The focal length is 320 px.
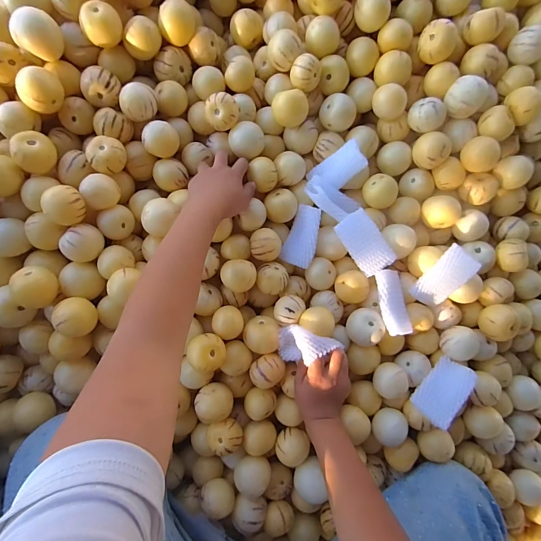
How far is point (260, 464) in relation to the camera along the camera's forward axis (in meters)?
0.52

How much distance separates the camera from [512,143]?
1.730 feet

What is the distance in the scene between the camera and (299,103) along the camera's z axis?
50.4 centimetres

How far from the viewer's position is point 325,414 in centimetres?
46.8

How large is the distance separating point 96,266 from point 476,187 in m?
0.61

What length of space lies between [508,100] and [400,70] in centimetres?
17.2

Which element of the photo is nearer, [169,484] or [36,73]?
[36,73]

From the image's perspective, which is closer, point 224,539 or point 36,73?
point 36,73

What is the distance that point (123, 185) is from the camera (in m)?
0.51

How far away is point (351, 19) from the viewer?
1.721 feet

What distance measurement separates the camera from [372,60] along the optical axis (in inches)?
21.11

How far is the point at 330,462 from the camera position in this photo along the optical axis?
1.384ft

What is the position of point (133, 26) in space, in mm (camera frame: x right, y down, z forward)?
(-200, -355, 471)

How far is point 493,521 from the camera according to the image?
0.46m

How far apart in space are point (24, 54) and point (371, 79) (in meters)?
0.53

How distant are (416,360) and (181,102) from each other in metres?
0.57

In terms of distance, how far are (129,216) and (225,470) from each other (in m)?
0.45

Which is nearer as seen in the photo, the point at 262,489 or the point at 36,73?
the point at 36,73

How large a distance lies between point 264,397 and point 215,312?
15.5cm

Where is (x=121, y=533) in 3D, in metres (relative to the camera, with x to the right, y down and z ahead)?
(-0.078, 0.139, 0.171)

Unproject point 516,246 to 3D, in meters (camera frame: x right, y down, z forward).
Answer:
(0.402, -0.039, 0.531)
